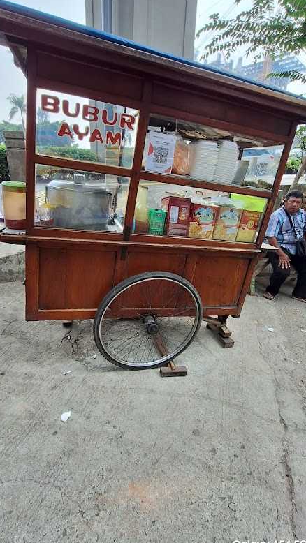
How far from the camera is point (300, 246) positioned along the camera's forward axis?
12.9 feet

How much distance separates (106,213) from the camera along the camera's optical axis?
2024mm

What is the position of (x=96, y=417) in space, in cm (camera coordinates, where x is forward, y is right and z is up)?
(192, -38, -98)

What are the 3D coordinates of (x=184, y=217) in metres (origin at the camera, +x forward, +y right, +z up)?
(2.14, 0.24, 0.43)

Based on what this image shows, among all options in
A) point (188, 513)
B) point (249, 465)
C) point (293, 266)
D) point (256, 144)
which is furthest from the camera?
point (293, 266)

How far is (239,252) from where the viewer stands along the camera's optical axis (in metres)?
2.34

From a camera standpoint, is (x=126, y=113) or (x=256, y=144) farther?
(x=256, y=144)

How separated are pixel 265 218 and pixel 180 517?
81.4 inches

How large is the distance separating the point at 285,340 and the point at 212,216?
1.82 meters

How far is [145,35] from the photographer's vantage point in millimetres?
4644

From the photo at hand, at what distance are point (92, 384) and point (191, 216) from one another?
150 cm

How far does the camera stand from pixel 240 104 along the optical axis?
1.89 m

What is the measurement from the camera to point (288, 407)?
7.36 feet

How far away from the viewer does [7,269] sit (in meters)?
3.37

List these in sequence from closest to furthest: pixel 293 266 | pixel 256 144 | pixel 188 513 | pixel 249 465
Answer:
pixel 188 513 → pixel 249 465 → pixel 256 144 → pixel 293 266

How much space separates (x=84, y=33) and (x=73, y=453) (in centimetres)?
234

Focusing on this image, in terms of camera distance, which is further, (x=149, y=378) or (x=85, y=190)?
(x=149, y=378)

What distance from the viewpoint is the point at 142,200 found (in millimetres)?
2031

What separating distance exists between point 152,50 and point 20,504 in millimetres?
2509

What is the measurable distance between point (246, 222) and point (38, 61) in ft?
5.96

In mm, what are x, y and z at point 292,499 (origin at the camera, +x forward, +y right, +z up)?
(1637, 785, -1279)

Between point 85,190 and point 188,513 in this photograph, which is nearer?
point 188,513

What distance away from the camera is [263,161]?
2358 millimetres
